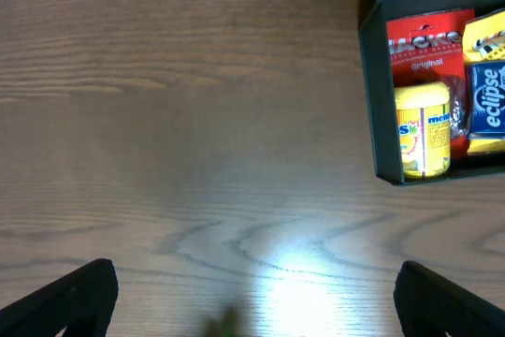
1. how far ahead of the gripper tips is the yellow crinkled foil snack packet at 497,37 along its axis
The yellow crinkled foil snack packet at 497,37 is 0.27 m ahead.
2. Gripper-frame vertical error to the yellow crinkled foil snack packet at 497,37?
The gripper's vertical error to the yellow crinkled foil snack packet at 497,37, expressed in its own frame, is 0.06 m up.
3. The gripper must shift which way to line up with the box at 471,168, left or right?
Easy: right.
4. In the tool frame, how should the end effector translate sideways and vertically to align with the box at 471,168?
The alignment correction needed for the box at 471,168 in gripper coordinates is 0.23 m right and 0.07 m down.
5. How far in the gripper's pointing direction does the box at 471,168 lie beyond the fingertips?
0.21 m or so.
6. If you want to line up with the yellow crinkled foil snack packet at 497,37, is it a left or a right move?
Right, as far as I can tell.
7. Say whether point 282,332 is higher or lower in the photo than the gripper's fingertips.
In the photo, point 282,332 appears lower than the gripper's fingertips.
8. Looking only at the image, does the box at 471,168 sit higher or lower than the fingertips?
In the image, the box at 471,168 appears higher than the fingertips.
